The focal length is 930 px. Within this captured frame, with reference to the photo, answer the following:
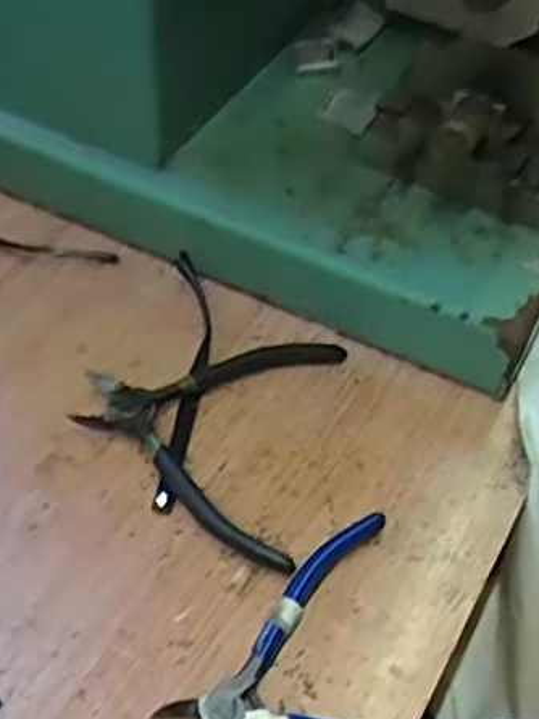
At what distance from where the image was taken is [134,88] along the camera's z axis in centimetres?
44.5

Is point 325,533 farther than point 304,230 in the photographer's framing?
No

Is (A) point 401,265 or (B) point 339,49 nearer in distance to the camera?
(A) point 401,265

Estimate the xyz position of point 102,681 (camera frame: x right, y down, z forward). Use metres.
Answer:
(-0.062, 0.119, 0.338)

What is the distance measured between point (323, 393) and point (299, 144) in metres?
0.136

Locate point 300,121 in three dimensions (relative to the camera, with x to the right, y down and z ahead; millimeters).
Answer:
(17, -124, 502)

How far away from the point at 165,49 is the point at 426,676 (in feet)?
0.972

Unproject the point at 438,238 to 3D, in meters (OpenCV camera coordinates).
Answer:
(0.081, -0.057, 0.449)

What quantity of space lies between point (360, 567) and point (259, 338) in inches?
5.37

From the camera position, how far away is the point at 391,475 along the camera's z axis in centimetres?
40.7

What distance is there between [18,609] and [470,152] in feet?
0.935

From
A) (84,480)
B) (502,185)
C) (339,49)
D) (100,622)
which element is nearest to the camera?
(100,622)

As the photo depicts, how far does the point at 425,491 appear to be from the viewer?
0.404 m

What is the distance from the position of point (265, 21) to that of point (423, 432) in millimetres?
249

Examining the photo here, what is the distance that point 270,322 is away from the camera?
0.472 metres

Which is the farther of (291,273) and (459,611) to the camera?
(291,273)

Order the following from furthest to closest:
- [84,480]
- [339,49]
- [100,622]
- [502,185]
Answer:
1. [339,49]
2. [502,185]
3. [84,480]
4. [100,622]

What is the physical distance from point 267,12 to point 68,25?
130mm

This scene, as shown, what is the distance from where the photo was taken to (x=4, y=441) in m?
0.402

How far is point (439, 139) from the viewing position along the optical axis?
0.445 m

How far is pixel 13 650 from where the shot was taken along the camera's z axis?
0.342 m

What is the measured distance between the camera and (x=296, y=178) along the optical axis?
0.478 meters

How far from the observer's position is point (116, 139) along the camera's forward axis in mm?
471
